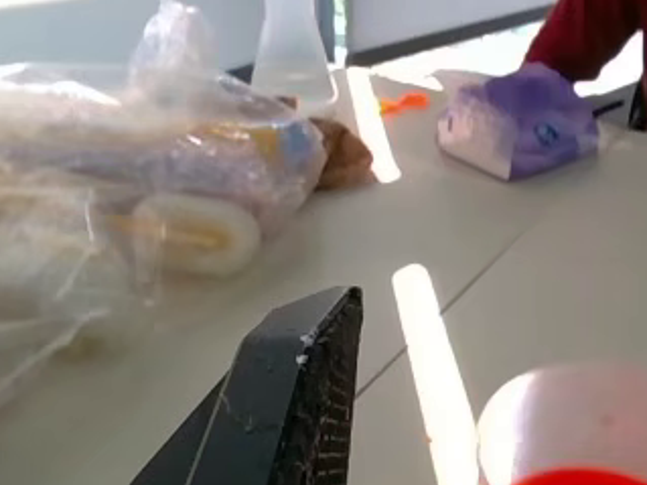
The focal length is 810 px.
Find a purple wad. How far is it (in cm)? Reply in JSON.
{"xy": [508, 122], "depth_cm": 68.5}
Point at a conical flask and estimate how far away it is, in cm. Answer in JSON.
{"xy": [293, 23], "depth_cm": 77.5}
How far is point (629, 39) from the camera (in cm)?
111.2
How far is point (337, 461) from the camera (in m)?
0.083
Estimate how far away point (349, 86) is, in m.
0.886
